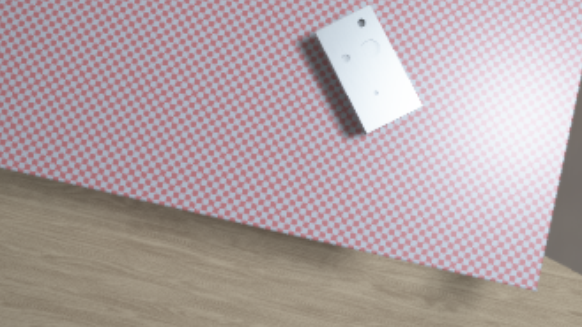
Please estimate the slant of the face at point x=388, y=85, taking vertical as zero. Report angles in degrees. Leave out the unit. 89
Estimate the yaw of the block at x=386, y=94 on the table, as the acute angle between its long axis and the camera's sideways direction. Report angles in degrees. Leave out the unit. 63
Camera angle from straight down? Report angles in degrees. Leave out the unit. 5
